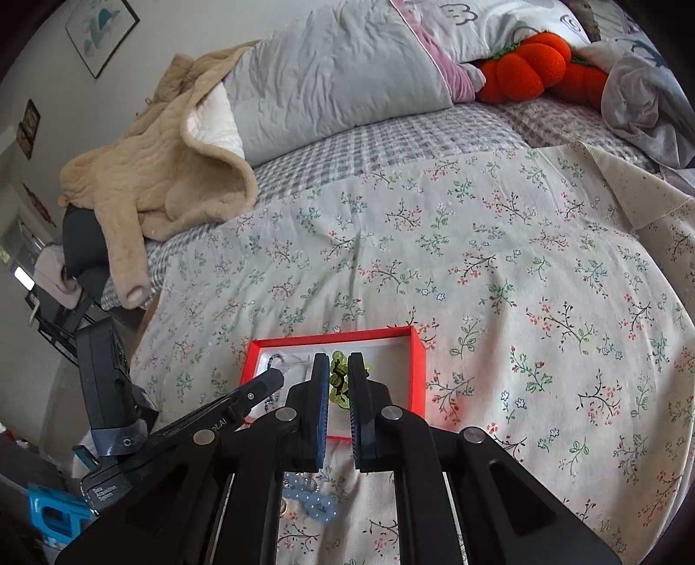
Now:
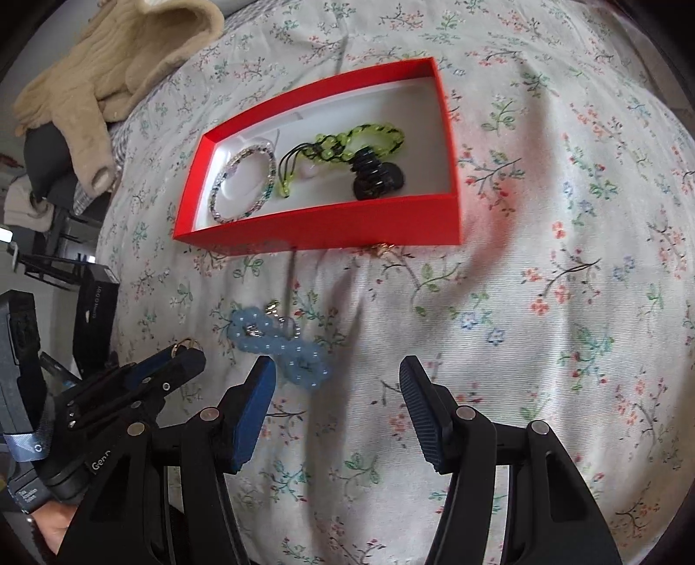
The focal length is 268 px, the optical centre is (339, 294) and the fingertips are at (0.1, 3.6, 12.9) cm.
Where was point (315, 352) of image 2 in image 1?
[329, 501]
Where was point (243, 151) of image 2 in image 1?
[282, 362]
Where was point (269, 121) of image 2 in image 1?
[301, 347]
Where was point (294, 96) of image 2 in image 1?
[320, 337]
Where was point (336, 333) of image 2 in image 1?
[343, 492]
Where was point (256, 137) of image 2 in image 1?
[292, 355]
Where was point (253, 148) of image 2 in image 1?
[290, 362]
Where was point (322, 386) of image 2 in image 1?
[332, 521]
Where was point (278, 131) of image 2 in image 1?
[308, 355]
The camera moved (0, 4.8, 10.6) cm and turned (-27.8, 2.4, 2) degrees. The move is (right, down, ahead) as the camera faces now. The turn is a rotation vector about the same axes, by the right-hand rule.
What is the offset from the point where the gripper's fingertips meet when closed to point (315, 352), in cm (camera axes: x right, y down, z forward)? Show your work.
Same point in image 1: (329, 501)
Lens distortion: too large to triangulate
Depth by eye ≈ 16.0 cm
Right of the camera = (x − centre x) × depth / focal length = (315 − 339) × 16.0 / 268 = -1.4 cm
Down from the camera = (y − centre y) × depth / focal length = (352 − 294) × 16.0 / 268 = 3.5 cm
From the fingertips = (right, down, depth) − fingertips = (-1.4, 3.5, 16.0) − (0.1, 3.6, 12.9) = (-1.5, -0.1, 3.1) cm
Would the fingertips close on that exact spot? no
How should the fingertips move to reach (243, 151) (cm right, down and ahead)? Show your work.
Same point in image 1: (282, 362)
Lens distortion: too large to triangulate
Depth by eye ≈ 17.4 cm
Right of the camera ≈ -7.4 cm
Down from the camera ≈ -10.9 cm
From the fingertips = (right, down, depth) − fingertips = (-7.4, -10.9, 17.4) − (0.1, 3.6, 12.9) = (-7.5, -14.5, 4.5) cm
Would the fingertips close on that exact spot? no
